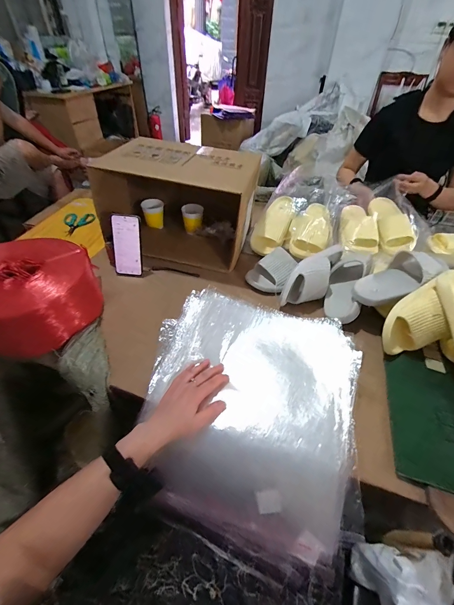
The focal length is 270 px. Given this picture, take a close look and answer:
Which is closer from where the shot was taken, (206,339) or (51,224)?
(206,339)

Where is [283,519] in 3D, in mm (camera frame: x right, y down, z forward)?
(88, 336, 423)

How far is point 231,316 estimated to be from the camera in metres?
0.611

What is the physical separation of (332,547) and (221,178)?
79.3 cm

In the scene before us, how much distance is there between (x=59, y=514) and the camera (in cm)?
35.2

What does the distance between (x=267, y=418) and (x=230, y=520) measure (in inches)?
6.46

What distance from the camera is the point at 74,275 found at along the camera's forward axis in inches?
21.87

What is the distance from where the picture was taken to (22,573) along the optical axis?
30.8 centimetres

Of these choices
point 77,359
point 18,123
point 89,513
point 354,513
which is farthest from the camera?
point 18,123

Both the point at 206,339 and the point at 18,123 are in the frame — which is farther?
the point at 18,123

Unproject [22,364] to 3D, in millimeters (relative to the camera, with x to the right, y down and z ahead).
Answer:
(-638, 195, 853)

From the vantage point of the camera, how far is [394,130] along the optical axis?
3.632 ft

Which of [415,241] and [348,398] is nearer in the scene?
[348,398]

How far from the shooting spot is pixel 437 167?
1130 mm

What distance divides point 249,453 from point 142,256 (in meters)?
0.557

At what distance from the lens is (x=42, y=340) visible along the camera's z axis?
0.572m

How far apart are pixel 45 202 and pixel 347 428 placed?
2196 mm

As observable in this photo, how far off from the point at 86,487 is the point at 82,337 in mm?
292

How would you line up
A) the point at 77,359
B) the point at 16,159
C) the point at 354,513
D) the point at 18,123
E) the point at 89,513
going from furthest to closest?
the point at 18,123
the point at 16,159
the point at 77,359
the point at 354,513
the point at 89,513

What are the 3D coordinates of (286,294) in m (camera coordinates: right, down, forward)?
(0.145, -0.020, 0.666)

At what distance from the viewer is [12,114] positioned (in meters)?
1.437

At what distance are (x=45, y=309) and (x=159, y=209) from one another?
0.521 m

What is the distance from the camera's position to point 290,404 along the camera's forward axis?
19.55 inches
